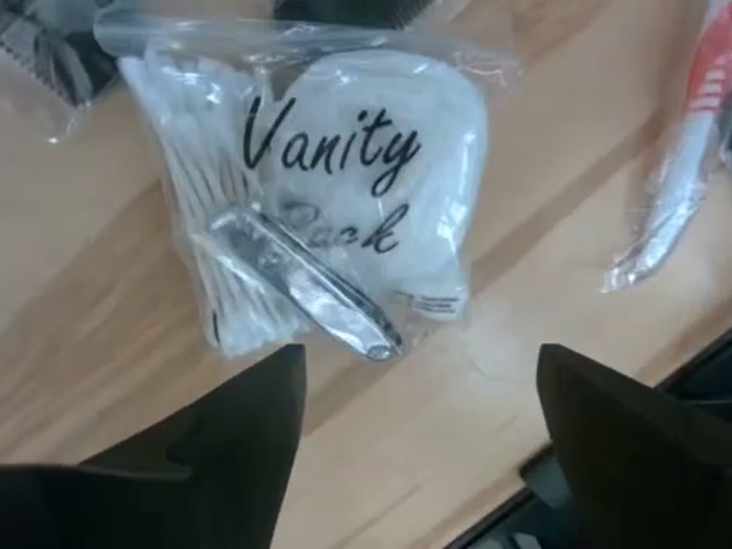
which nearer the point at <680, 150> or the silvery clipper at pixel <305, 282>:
The silvery clipper at pixel <305, 282>.
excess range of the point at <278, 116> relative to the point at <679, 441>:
2 inches.
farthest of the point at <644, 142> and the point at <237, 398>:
The point at <644, 142>.
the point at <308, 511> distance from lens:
9 inches.
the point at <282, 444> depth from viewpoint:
3 inches.
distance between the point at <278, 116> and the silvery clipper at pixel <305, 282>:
2 inches.
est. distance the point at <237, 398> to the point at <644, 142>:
7 inches.
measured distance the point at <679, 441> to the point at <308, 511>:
7 inches.
